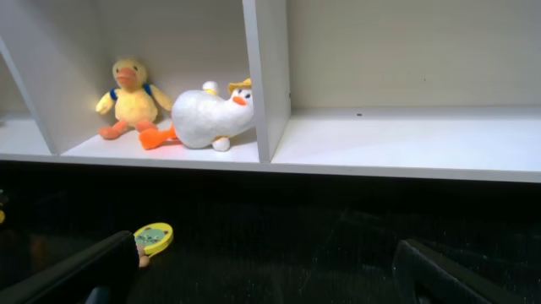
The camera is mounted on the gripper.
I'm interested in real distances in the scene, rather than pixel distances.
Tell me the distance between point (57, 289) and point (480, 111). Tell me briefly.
About 50.0 centimeters apart.

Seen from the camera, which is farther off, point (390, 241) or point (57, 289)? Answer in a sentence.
Point (390, 241) is the more distant one.

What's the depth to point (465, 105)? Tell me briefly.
Maybe 42.7 centimeters.

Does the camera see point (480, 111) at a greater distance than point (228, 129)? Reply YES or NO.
YES

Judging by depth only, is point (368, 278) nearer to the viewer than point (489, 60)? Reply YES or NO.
YES

